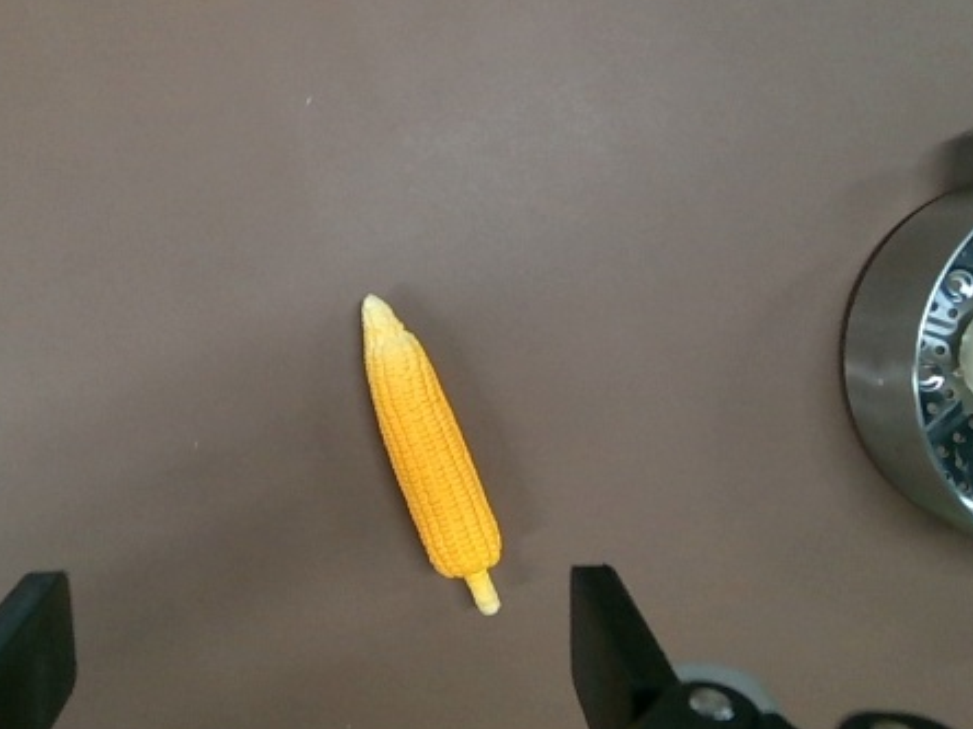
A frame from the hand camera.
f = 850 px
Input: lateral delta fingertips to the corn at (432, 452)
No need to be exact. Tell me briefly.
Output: About 2 inches to the right.
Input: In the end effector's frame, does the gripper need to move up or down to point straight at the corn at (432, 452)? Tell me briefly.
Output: Move down.
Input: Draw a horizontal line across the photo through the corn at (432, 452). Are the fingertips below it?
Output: Yes.
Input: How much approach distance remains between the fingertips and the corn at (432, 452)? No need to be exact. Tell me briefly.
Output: 13 inches or so.
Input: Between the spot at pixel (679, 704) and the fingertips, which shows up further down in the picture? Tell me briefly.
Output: In the picture, the spot at pixel (679, 704) appears further down.
